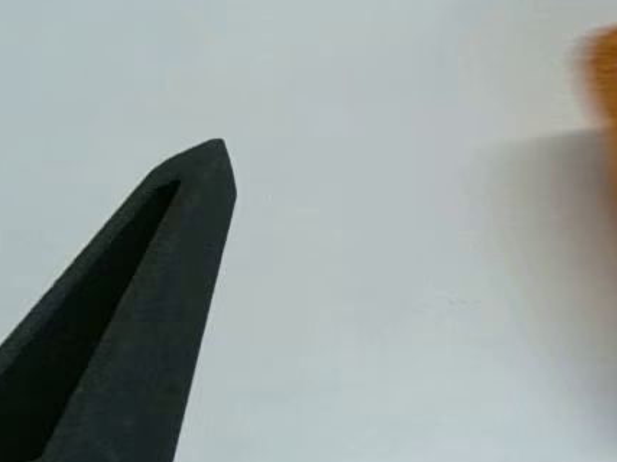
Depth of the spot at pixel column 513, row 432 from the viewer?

About 46.2 cm.

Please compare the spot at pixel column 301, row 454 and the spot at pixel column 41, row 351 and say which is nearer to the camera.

The spot at pixel column 41, row 351.

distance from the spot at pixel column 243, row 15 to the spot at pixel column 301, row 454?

About 28.2 cm.

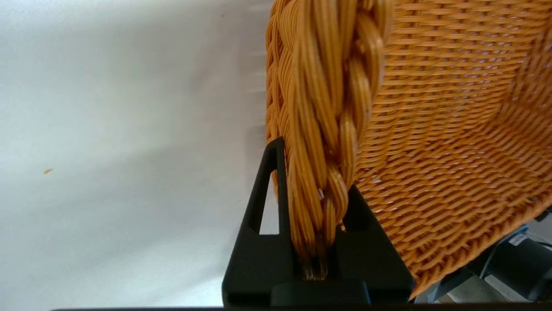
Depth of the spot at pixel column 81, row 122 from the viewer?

About 12.5 cm.

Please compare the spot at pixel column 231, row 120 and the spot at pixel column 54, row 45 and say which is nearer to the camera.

The spot at pixel column 54, row 45.

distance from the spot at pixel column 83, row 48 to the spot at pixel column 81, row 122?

About 3.3 cm.

